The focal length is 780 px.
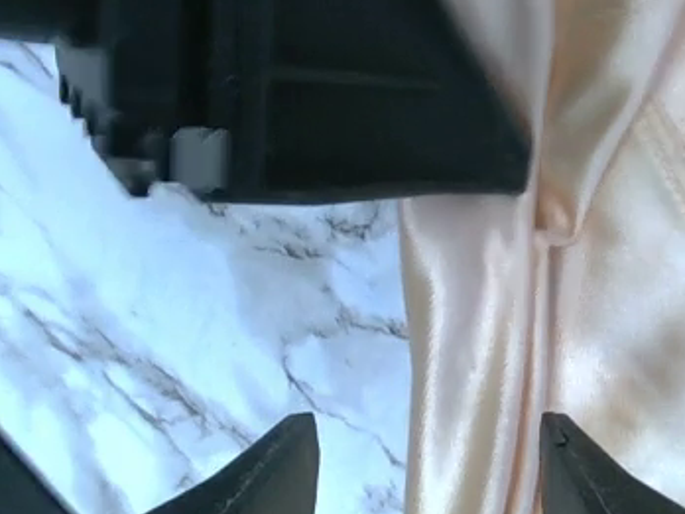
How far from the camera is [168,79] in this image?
12.2 centimetres

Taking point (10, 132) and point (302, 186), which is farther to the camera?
point (10, 132)

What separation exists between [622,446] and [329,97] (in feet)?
0.42

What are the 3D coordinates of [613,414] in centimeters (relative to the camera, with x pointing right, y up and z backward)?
(7.5, -4.4, -20.5)

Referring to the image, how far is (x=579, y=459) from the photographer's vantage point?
10.9 centimetres

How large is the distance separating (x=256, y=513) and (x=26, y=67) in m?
0.22

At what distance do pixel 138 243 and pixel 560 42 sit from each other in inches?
6.25

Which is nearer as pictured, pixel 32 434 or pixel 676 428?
pixel 676 428

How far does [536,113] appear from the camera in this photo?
19.1cm

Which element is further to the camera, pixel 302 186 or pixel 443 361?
pixel 443 361

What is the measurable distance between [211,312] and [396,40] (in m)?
0.14

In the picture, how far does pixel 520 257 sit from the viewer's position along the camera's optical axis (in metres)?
0.20

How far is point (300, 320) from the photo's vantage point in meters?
0.25

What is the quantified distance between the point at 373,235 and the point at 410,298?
2.9 centimetres

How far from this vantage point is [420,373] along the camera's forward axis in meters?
0.22

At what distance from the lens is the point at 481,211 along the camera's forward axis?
0.20 m

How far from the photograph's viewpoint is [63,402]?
325mm

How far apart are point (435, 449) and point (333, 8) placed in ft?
0.41

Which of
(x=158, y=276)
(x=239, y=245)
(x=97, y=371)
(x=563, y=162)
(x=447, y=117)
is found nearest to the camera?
(x=447, y=117)

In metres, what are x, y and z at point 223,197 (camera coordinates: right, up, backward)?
(-0.021, 0.010, -0.144)

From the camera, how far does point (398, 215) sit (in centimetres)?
21.7

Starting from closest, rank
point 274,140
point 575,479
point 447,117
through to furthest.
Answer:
point 575,479 → point 274,140 → point 447,117

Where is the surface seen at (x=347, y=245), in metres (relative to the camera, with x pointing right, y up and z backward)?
(0.002, 0.003, -0.235)
